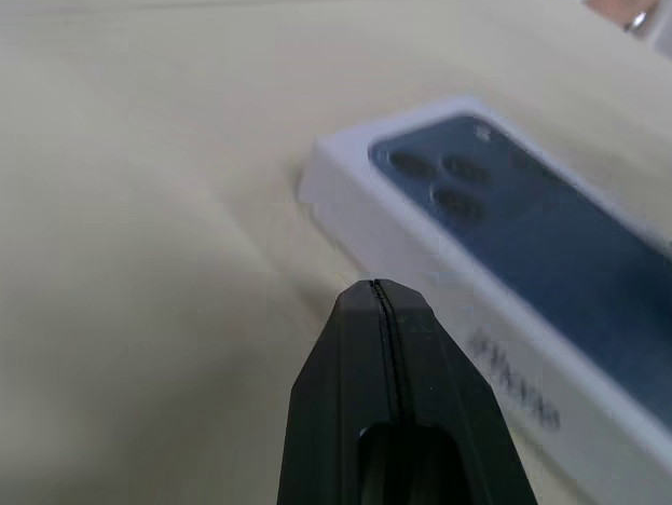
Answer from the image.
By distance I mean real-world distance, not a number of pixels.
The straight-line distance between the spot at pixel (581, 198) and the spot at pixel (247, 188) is 11.7 centimetres.
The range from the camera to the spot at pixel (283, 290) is 11.7 centimetres.
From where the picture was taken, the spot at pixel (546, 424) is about 10.4 centimetres away.
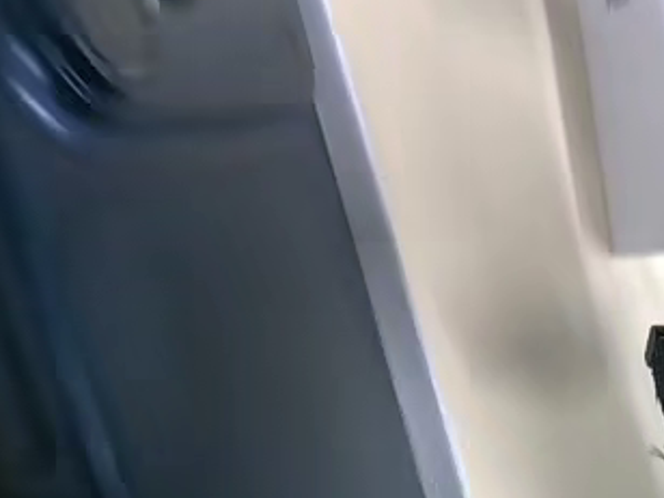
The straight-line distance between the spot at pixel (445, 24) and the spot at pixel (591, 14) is 8.3 centimetres.
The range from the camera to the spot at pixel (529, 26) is 22.7 centimetres.
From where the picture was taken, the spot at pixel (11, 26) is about 6.9 centimetres away.
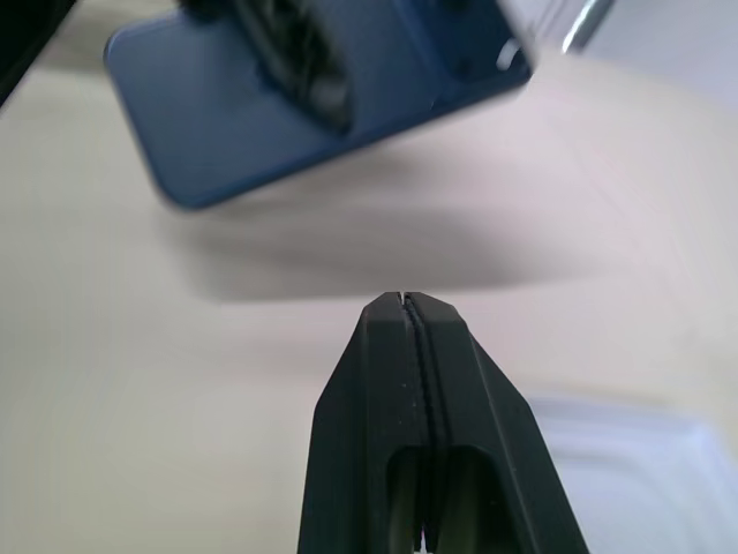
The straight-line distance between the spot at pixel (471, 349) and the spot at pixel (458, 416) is 1.3 centimetres.
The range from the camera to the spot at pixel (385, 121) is 17.0 centimetres.
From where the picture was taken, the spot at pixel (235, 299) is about 17.8 centimetres away.
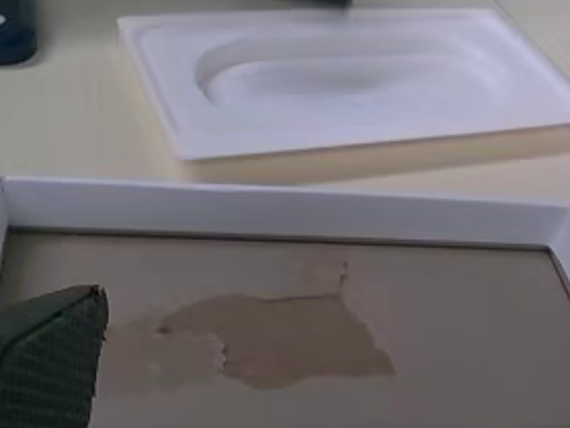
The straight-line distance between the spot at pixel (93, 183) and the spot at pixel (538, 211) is 13.6 centimetres.
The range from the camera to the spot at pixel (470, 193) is 27.0 centimetres.
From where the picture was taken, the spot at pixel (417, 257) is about 24.4 centimetres away.
